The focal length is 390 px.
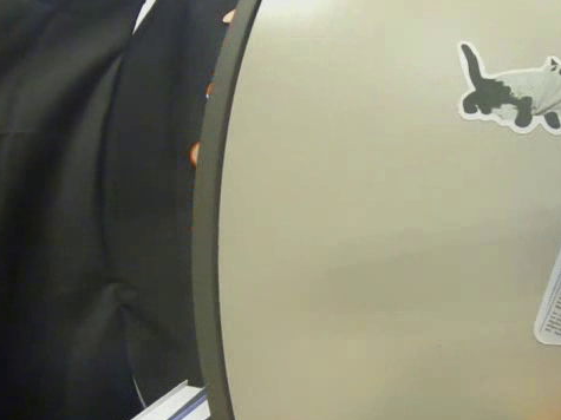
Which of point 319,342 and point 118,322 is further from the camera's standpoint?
point 118,322

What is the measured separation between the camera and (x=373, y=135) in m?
0.150

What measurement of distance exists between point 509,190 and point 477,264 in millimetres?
35

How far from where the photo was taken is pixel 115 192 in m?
0.895

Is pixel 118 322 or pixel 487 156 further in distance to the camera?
pixel 118 322

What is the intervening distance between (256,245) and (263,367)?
0.213 feet

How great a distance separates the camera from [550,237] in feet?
0.369

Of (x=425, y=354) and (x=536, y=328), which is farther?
(x=425, y=354)

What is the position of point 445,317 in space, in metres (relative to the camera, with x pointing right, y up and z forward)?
(0.062, -0.048, 0.129)

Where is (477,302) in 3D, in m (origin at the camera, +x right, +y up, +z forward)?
(0.073, -0.040, 0.124)

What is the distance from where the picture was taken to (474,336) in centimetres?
12.3

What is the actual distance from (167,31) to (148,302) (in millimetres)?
793

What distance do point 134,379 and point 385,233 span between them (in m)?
0.974

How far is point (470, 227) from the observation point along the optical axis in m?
0.128

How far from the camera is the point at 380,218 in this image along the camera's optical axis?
0.145 meters

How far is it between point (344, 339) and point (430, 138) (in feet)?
0.331

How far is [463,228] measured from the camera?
0.129 meters

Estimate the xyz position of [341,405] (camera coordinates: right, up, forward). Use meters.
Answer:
(0.021, -0.099, 0.147)

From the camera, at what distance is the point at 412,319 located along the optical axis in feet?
0.445

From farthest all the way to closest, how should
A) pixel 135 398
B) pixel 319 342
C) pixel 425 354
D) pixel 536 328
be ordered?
pixel 135 398 → pixel 319 342 → pixel 425 354 → pixel 536 328

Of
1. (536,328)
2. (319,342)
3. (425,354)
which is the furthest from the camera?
(319,342)

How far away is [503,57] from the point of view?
12.7 cm

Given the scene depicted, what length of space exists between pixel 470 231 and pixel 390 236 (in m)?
0.032
